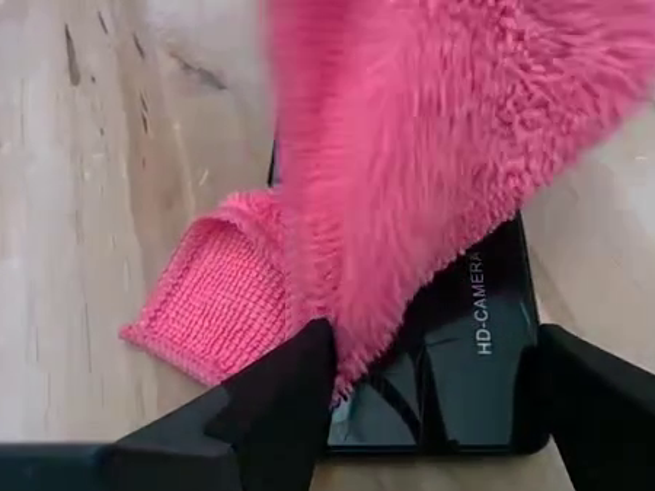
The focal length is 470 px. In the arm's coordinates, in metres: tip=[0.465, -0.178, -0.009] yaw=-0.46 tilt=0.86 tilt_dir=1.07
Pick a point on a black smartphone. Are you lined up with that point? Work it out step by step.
Black smartphone: at (463, 350)
Where the gripper would land if it went straight down: (437, 350)
Gap right in the picture ≈ 0.006 m
Gap up in the picture ≈ 0.000 m
Picture right, in the arm's axes = (cos(yaw), sin(yaw)) = (cos(-0.46), sin(-0.46)) = (0.896, -0.444)
Picture up, in the arm's axes = (-sin(yaw), cos(yaw)) = (0.444, 0.896)
Move = gap right * picture right + gap up * picture up = 0.006 * (0.896, -0.444) + 0.000 * (0.444, 0.896) = (0.005, -0.003) m
Target = tip + move = (0.465, -0.178) + (0.005, -0.003) = (0.470, -0.181) m
Distance to move = sqrt(0.005^2 + (-0.003)^2) = 0.006 m
Lined up (within 0.02 m)? 0.006 < 0.02, so yes
